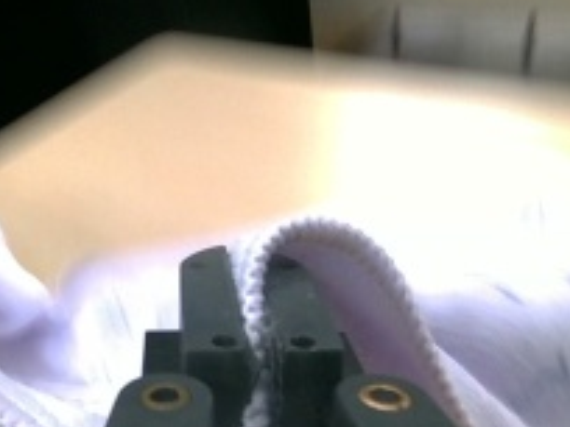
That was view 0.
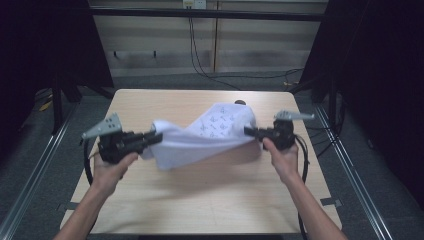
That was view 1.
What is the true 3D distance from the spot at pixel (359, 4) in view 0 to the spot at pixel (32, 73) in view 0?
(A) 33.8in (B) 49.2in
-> A
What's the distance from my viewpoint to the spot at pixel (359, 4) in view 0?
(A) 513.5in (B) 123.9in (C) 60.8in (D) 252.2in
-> C
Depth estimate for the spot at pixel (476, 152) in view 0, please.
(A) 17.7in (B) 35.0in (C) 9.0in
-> A
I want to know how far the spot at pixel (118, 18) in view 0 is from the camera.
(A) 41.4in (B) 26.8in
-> A
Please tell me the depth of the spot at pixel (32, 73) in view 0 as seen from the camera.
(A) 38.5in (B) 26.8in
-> A
